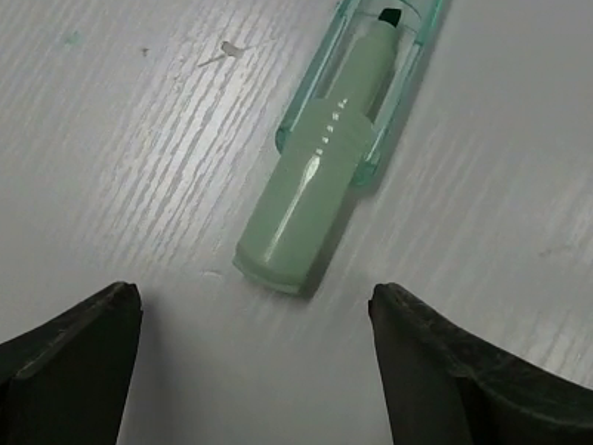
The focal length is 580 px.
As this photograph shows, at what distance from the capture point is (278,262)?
0.14 meters

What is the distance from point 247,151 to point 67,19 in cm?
6.5

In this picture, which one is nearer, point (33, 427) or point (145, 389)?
point (33, 427)

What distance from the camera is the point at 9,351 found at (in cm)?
9.6

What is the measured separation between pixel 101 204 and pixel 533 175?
11.5 centimetres

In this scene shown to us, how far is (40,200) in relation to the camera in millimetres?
156

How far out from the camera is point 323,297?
151 millimetres

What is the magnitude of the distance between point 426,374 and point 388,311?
33 millimetres

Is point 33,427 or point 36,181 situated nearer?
point 33,427

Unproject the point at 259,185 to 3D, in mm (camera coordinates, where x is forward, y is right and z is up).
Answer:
(155, -10, 10)

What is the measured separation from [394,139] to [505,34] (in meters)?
0.04

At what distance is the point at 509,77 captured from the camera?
15.6 centimetres

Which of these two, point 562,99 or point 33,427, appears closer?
point 33,427

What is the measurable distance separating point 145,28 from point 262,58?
3.4 cm

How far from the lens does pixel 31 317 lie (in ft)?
0.50

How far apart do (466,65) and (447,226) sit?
0.04 metres

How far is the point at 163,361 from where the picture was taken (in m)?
0.15

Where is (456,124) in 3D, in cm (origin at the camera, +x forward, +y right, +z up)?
(15.5, 4.2, 2.6)

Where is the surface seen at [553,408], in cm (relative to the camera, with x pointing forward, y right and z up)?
(6.9, 3.1, -2.2)

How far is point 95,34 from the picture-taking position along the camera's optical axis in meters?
0.16

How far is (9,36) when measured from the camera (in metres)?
0.16
